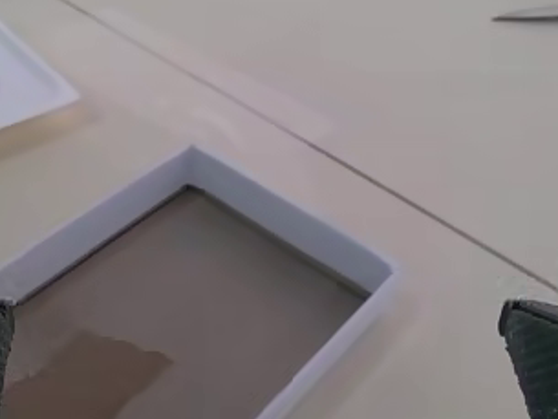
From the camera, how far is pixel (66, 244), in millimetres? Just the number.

242

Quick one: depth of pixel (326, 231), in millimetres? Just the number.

259

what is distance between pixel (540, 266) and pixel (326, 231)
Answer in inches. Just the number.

3

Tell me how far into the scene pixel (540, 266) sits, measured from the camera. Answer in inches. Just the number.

11

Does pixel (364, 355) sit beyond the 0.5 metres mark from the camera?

no

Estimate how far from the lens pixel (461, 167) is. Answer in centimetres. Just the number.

32

